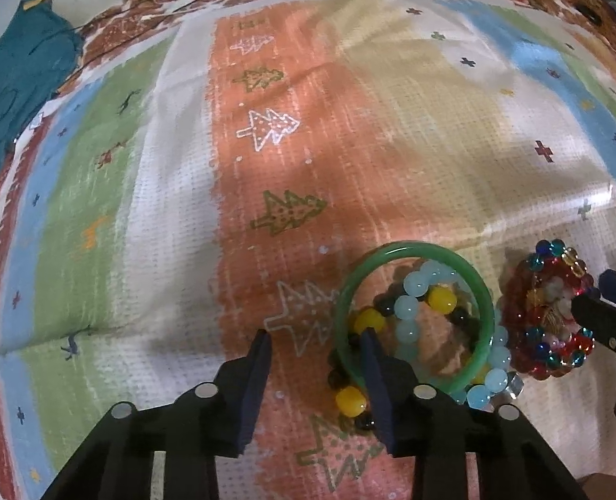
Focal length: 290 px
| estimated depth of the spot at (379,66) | 20 centimetres |
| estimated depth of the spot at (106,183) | 19 centimetres |
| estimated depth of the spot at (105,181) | 19 centimetres |
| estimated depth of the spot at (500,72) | 19 centimetres |
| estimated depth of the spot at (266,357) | 10 centimetres |
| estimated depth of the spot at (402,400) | 7 centimetres |
